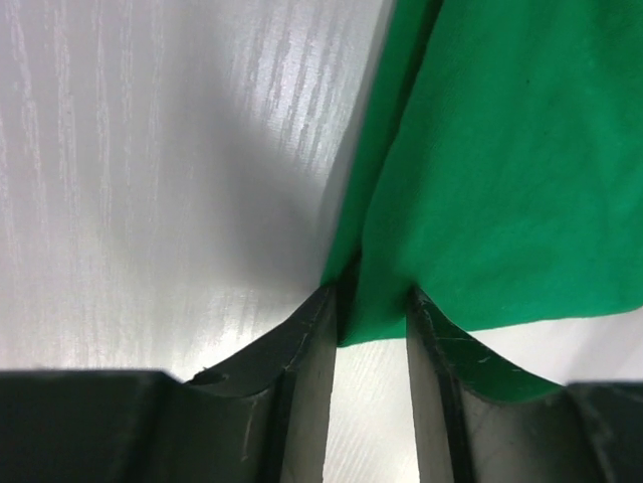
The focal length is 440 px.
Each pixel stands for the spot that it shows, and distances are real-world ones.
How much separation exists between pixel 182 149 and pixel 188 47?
0.023 meters

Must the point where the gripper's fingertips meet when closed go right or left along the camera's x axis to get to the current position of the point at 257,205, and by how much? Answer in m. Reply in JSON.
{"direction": "left", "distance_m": 0.034}

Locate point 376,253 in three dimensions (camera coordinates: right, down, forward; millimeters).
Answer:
(18, 4, 140)

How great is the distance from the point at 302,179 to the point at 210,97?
33mm

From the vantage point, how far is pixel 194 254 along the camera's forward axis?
124 mm

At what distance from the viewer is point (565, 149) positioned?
0.487 ft

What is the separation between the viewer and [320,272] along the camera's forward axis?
5.72 inches

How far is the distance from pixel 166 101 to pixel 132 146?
0.013m

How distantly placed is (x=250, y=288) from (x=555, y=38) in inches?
4.68

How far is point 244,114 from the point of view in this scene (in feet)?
0.355

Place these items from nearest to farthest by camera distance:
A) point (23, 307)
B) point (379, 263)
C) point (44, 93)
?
point (44, 93), point (23, 307), point (379, 263)

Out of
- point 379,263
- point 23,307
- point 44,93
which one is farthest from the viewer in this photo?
point 379,263

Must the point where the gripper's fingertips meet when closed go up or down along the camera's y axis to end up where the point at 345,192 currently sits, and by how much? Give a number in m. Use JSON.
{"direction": "up", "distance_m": 0.034}

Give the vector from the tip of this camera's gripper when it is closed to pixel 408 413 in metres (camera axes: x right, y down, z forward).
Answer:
(0.030, 0.071, 0.075)

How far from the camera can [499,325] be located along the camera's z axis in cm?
19.3

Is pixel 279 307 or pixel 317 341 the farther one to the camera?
pixel 279 307

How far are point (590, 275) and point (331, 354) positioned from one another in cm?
14.9

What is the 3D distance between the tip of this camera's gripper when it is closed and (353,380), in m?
0.057

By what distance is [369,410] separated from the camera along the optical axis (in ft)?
0.676

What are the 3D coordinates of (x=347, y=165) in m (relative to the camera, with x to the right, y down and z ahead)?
(0.008, -0.022, 0.127)

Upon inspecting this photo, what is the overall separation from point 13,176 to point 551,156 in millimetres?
155

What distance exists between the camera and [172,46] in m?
0.095

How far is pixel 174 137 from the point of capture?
0.105m

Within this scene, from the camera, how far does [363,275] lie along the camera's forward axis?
0.469 feet

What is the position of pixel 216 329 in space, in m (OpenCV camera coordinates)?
(-0.033, 0.028, 0.141)

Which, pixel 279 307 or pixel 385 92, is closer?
pixel 385 92

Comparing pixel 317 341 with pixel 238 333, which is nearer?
pixel 317 341
